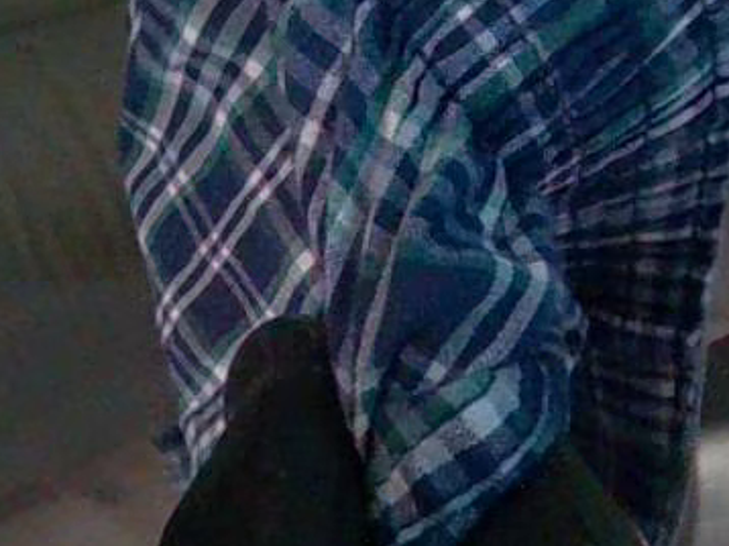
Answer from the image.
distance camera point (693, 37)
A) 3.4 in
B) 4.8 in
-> A)
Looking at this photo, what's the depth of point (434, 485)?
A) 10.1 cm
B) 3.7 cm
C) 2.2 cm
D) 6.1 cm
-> D)
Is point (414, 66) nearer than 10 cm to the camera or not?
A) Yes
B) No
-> A)
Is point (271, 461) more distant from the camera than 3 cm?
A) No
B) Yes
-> B)
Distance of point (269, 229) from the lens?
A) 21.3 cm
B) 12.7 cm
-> B)
